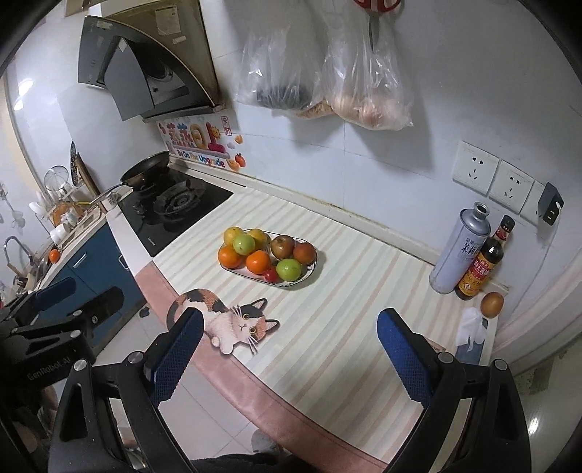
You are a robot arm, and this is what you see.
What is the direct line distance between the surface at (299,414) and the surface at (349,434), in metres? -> Approximately 0.105 m.
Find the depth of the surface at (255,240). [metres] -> Approximately 0.589 m.
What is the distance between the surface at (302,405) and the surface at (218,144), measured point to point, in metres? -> Approximately 0.918 m.
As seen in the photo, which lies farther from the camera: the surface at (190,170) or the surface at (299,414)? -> The surface at (190,170).
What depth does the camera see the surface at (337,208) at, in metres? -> Approximately 0.647 m.
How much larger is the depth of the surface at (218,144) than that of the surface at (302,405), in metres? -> Approximately 0.474 m.
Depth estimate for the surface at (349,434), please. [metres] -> Approximately 0.296 m.
